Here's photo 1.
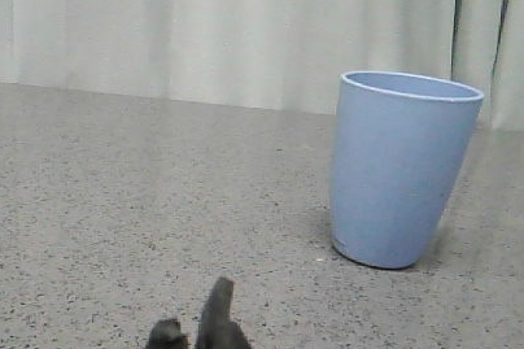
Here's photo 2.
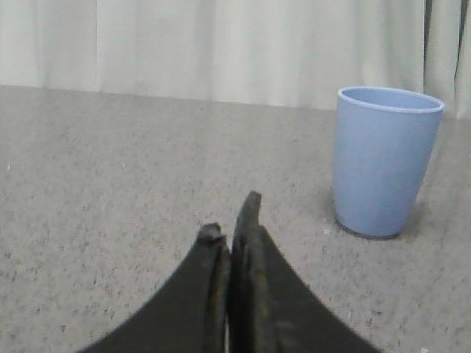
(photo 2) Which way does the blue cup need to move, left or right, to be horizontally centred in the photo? Left.
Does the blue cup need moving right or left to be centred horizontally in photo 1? Left.
